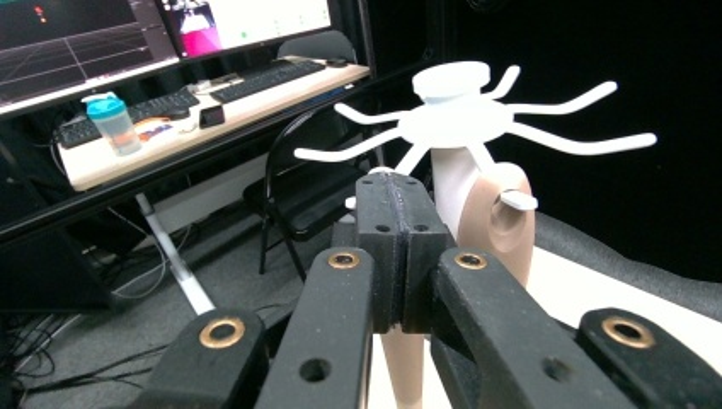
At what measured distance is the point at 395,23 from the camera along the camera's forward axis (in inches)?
53.59

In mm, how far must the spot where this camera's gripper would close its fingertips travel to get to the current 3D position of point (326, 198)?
1165

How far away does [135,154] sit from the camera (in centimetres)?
100.6

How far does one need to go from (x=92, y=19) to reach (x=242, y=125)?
0.607 metres

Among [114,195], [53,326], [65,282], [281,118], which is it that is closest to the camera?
[114,195]

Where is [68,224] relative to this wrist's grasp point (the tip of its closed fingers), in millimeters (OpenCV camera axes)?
(-655, 35, 698)

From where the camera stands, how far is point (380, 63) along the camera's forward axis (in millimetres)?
1457

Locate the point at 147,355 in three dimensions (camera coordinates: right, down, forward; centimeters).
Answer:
(-78.8, 55.5, 135.6)

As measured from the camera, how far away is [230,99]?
1.292 meters

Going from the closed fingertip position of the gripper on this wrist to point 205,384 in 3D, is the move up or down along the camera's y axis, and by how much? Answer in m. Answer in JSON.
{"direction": "down", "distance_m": 0.017}

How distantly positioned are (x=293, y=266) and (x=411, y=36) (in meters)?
1.056

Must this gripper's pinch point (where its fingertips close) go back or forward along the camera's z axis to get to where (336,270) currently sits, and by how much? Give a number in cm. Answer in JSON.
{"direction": "back", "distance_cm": 4.1}

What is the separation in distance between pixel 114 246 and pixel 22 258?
55.8 centimetres

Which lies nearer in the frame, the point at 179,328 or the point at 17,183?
the point at 17,183

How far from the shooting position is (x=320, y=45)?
1.916 m

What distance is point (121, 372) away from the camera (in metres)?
1.307

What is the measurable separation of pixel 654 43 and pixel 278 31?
129.4 centimetres

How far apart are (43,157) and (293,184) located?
0.860m

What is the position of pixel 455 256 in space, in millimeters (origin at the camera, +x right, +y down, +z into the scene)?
(20, 11, 79)

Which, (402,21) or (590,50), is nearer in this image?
(590,50)

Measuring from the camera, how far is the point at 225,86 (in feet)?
4.826

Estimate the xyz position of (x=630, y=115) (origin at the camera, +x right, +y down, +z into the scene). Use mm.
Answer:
(781, -260, 1058)

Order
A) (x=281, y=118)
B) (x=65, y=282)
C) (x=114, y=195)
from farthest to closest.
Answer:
(x=65, y=282), (x=281, y=118), (x=114, y=195)

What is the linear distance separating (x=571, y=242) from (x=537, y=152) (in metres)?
0.345

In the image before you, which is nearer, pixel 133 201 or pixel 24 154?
pixel 24 154

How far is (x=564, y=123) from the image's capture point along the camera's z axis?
1218mm

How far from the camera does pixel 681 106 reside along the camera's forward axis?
96.0cm
